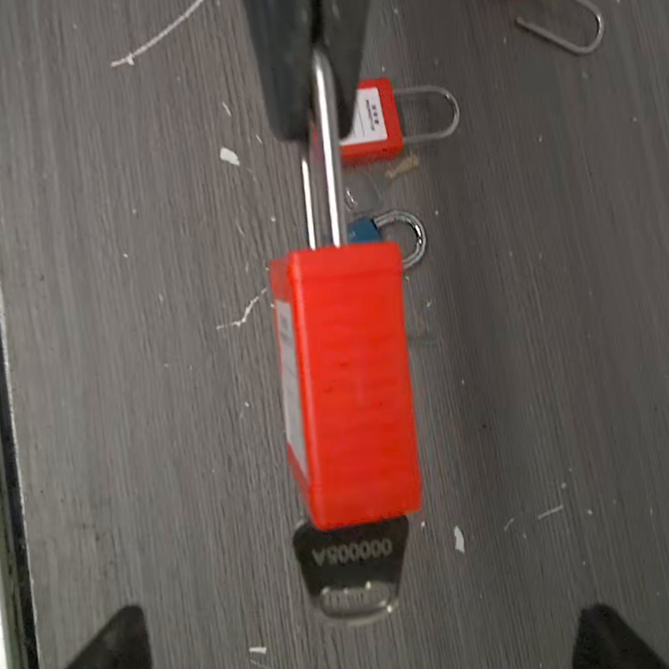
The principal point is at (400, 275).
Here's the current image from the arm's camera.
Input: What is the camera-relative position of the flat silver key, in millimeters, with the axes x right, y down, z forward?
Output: (-3, 48, 110)
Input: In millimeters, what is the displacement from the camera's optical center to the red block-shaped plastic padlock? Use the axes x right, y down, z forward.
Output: (-3, 16, 103)
